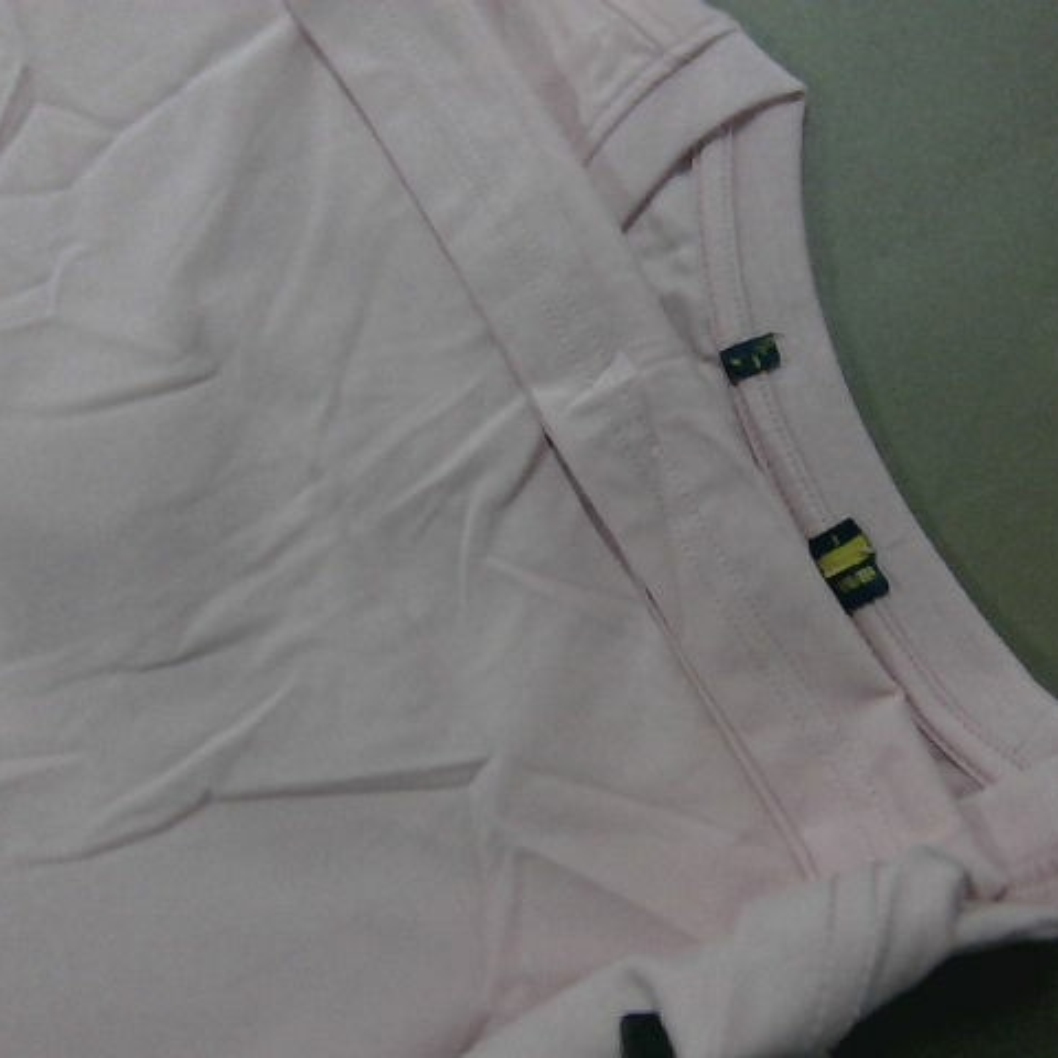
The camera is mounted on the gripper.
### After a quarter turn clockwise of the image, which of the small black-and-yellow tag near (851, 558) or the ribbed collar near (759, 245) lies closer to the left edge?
The small black-and-yellow tag.

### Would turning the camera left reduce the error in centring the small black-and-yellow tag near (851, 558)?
No.

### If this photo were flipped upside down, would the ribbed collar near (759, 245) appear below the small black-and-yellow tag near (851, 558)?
Yes.

